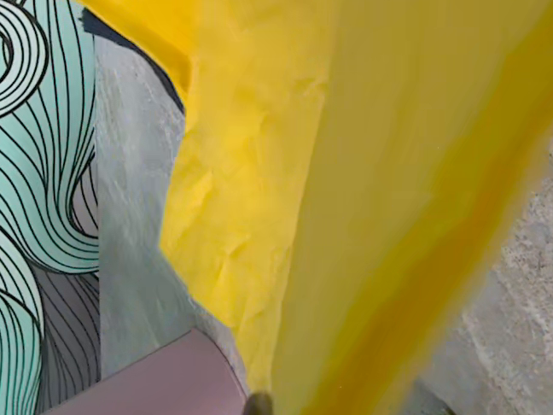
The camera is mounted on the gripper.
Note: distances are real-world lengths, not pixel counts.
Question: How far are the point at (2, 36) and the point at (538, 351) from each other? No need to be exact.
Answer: 0.43 m

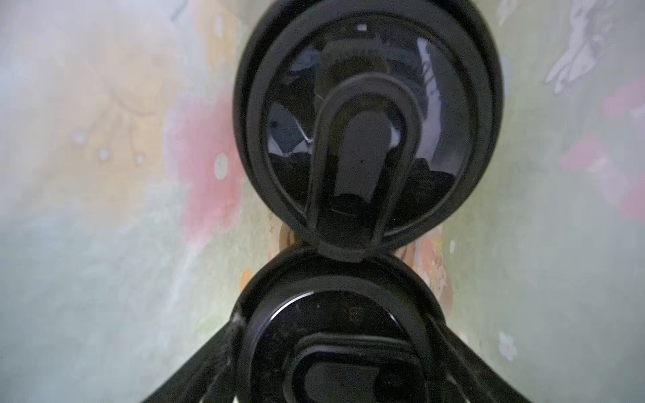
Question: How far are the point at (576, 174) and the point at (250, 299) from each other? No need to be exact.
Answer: 0.26 m

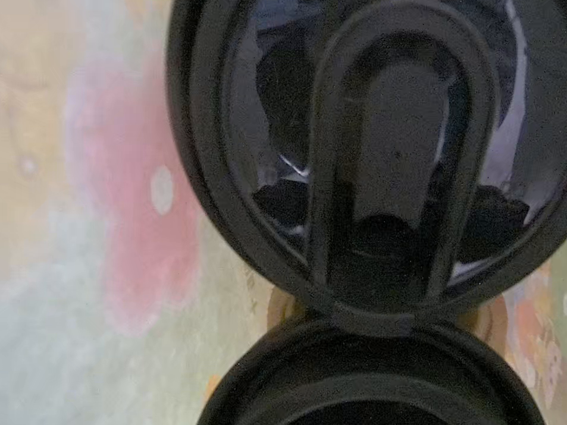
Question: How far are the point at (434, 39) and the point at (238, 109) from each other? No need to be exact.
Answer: 0.03 m

